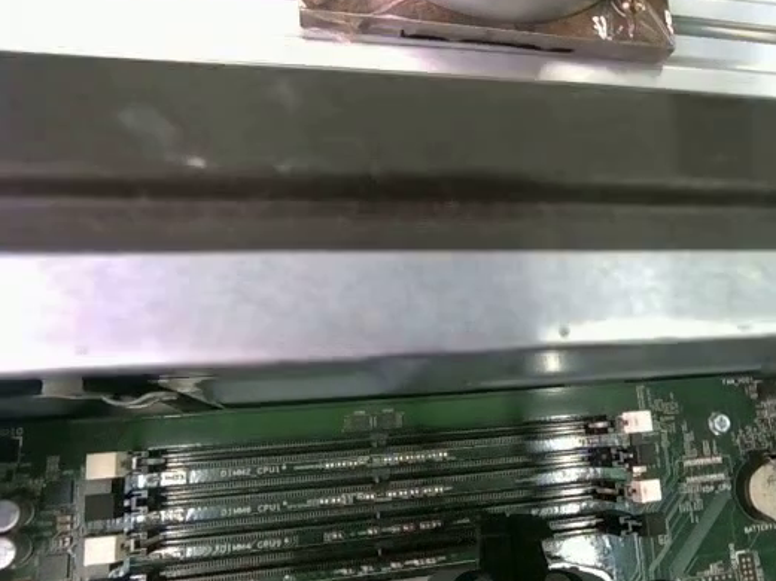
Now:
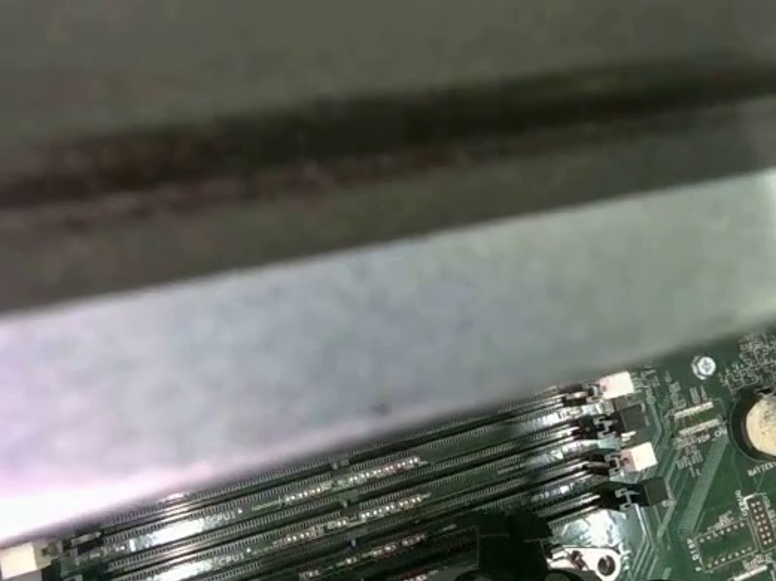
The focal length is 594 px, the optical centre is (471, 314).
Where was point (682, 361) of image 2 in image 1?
[700, 414]
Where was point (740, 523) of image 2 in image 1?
[729, 575]
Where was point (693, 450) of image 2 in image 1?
[696, 498]
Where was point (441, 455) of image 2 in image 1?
[468, 454]
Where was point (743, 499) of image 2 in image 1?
[735, 553]
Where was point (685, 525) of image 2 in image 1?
[677, 565]
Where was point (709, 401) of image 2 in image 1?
[719, 456]
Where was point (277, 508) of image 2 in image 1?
[317, 471]
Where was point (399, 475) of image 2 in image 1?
[428, 465]
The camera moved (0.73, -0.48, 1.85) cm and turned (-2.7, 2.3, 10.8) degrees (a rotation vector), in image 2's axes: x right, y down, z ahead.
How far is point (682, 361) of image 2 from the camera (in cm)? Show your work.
Same point in image 1: (700, 414)
Lens distortion: small
Corrected for the turn = (700, 414) rotated by (2.7, -2.3, -10.8) degrees = (684, 343)
Shift in y = 343 - 361 = -18 px
Pixels from centre = 343 - 314 = 29 px
Depth = (focal length * move down - pixels from centre * move ahead) / shift = (594 * (-0.48) - 29 * 1.85) / (-18) = (-285.12 - 53.65) / (-18) = -338.77 / (-18) = 18.8 cm
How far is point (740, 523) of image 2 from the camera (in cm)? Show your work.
Same point in image 1: (729, 575)
Lens distortion: small
Corrected for the turn = (729, 575) rotated by (2.7, -2.3, -10.8) degrees = (737, 490)
Shift in y = 490 - 523 = -33 px
Pixels from centre = 490 - 314 = 176 px
Depth = (focal length * move down - pixels from centre * move ahead) / shift = (594 * (-0.48) - 176 * 1.85) / (-33) = (-285.12 - 325.6) / (-33) = -610.72 / (-33) = 18.5 cm
